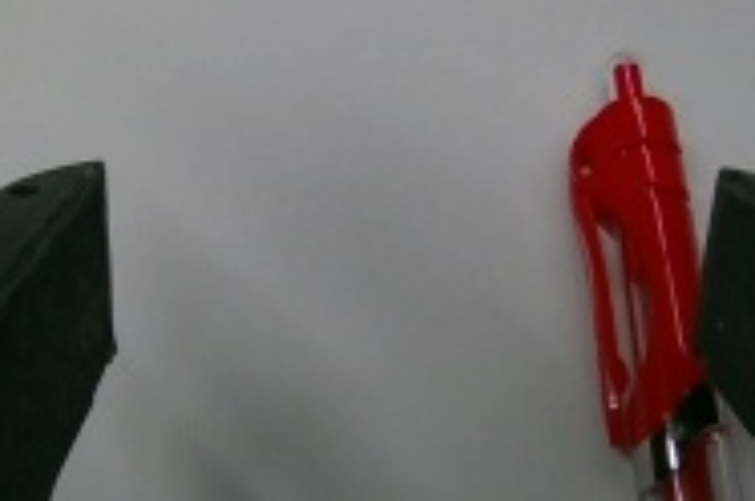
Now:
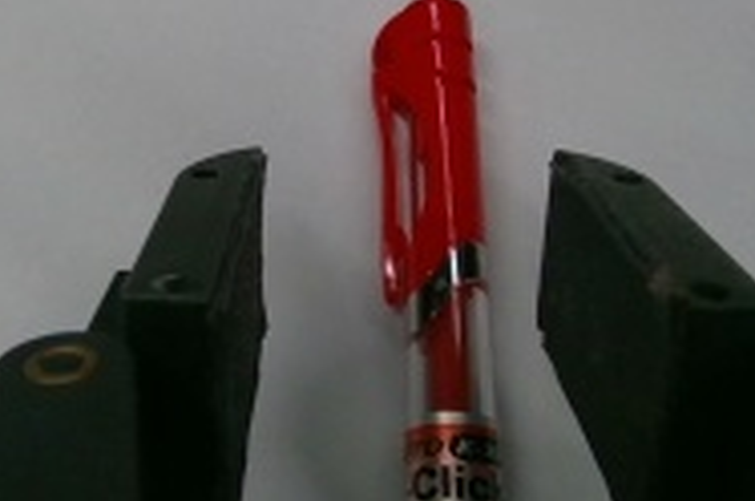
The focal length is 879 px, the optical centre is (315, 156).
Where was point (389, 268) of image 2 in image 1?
[612, 406]
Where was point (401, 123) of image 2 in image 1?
[608, 237]
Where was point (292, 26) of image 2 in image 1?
[477, 129]
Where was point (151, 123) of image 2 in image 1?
[336, 238]
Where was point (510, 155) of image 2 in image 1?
hidden
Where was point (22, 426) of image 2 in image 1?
on the gripper
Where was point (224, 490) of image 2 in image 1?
on the gripper
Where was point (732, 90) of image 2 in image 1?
out of view
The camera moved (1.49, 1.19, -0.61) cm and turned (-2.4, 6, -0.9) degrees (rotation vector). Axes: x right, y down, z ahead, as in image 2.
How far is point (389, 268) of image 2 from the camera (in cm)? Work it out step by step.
In image 1: (612, 406)
Lens distortion: small
Corrected for the turn = (612, 406) rotated by (2.4, -6, 0.9) degrees = (507, 364)
Disparity in x = 507 − 389 = 118 px
Pixels from centre = 507 − 315 = 192 px
Depth = (focal length × move right − pixels from centre × move ahead) ÷ disparity = (879 × 1.49 − 192 × (-0.61)) ÷ 118 = (1309.71 − (-117.12)) ÷ 118 = 1426.83 ÷ 118 = 12.1 cm
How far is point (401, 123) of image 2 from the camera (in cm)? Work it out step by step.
In image 1: (608, 237)
Lens distortion: small
Corrected for the turn = (608, 237) rotated by (2.4, -6, 0.9) degrees = (507, 202)
Disparity in x = 507 − 401 = 106 px
Pixels from centre = 507 − 315 = 192 px
Depth = (focal length × move right − pixels from centre × move ahead) ÷ disparity = (879 × 1.49 − 192 × (-0.61)) ÷ 106 = (1309.71 − (-117.12)) ÷ 106 = 1426.83 ÷ 106 = 13.5 cm
